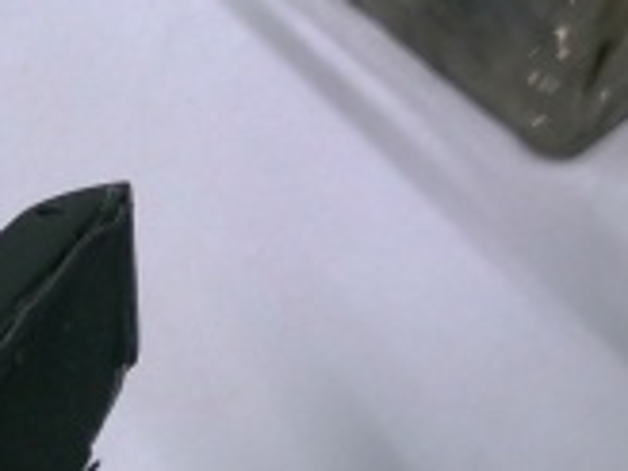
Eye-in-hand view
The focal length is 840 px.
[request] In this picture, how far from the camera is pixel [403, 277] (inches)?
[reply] Pixel [403, 277] has a depth from the camera of 8 inches.
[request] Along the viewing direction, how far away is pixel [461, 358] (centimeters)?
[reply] The depth of pixel [461, 358] is 18 centimeters.
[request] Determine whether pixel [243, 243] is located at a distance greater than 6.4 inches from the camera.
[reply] yes
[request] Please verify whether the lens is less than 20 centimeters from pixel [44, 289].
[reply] yes
